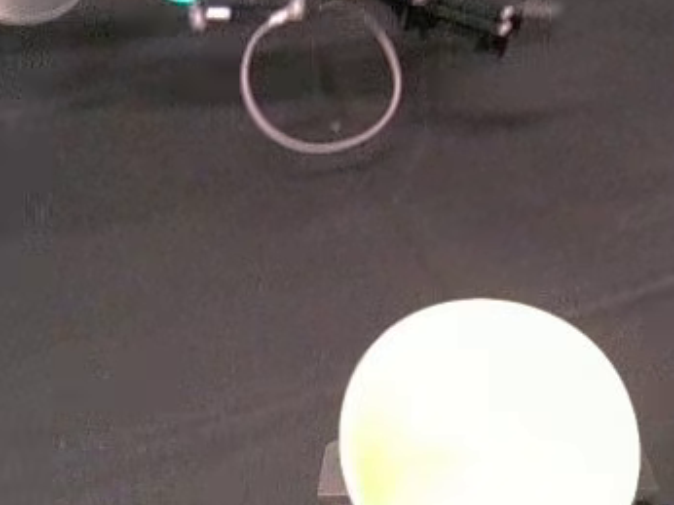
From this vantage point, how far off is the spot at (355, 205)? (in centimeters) ~40.6cm
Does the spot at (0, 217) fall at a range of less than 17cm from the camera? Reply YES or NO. NO
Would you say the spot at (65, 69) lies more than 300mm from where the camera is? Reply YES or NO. YES
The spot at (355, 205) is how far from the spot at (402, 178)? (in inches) ~1.3in
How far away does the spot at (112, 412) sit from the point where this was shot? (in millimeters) ~323mm
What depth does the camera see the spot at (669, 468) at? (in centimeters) ~28.1cm
